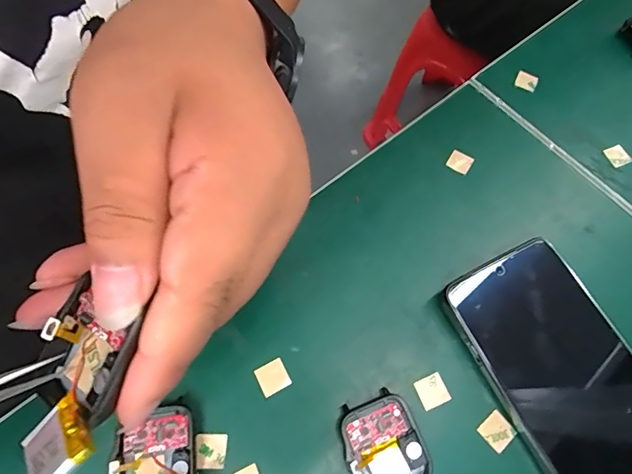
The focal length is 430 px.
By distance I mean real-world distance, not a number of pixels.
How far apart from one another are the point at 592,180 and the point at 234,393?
26.8cm

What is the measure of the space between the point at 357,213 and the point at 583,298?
0.457 feet

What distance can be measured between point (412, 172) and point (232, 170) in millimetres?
193

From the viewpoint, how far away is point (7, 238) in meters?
0.201

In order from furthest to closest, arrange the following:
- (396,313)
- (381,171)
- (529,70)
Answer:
(529,70) > (381,171) > (396,313)

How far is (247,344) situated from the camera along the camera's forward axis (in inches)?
9.38

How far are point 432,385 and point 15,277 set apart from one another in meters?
0.213

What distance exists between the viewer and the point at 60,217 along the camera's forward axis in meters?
0.211

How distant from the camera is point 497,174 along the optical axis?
11.17 inches

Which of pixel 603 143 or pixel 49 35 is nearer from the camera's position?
pixel 49 35

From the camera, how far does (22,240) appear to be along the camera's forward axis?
205 millimetres

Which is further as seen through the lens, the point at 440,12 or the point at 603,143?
the point at 440,12

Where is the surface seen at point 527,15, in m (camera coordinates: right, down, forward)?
(0.265, -0.277, 0.514)

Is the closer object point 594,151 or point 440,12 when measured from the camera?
point 594,151

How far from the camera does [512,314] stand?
0.767 ft

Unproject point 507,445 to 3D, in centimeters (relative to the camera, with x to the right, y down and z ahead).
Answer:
(10.0, 10.8, 22.2)

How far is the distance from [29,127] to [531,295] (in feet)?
0.858

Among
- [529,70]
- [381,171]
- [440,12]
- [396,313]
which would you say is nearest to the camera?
[396,313]

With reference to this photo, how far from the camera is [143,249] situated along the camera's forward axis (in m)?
0.125

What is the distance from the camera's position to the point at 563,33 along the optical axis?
0.329 metres

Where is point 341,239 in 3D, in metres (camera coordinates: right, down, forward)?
(0.016, 0.001, 0.264)

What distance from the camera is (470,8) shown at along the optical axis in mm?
593

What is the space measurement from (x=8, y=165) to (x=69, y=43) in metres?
0.062
